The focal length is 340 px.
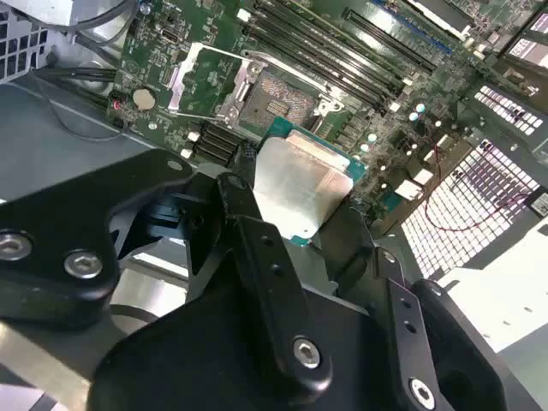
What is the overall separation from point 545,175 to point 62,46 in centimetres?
40.3

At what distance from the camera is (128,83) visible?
0.308m

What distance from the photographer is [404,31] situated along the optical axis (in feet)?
0.905

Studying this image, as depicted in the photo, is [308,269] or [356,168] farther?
[308,269]

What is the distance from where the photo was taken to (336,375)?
0.223 feet

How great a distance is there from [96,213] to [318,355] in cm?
5.3

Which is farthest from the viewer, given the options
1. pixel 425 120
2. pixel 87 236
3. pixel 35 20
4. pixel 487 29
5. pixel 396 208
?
pixel 396 208

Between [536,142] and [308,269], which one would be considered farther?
[308,269]

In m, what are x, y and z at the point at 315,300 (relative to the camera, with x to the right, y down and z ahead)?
(0.011, 0.024, 0.085)

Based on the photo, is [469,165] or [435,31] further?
[469,165]

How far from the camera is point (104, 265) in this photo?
0.061m

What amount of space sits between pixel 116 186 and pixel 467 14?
30.4cm

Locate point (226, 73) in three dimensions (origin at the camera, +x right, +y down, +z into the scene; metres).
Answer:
(-0.041, -0.116, 0.301)

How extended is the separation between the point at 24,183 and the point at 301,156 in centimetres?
19.5

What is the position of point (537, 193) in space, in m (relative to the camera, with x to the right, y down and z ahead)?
(0.178, -0.007, 0.225)

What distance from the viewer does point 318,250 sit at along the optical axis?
34.7cm

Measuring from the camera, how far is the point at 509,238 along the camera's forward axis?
0.740 ft

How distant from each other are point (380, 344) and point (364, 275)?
0.034m

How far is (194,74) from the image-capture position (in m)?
0.302

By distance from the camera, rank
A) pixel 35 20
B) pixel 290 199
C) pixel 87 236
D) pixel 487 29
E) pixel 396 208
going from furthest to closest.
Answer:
pixel 396 208 → pixel 487 29 → pixel 35 20 → pixel 290 199 → pixel 87 236

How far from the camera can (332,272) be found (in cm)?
13.4

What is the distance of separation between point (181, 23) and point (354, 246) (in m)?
0.247

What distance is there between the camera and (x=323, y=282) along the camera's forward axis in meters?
0.314
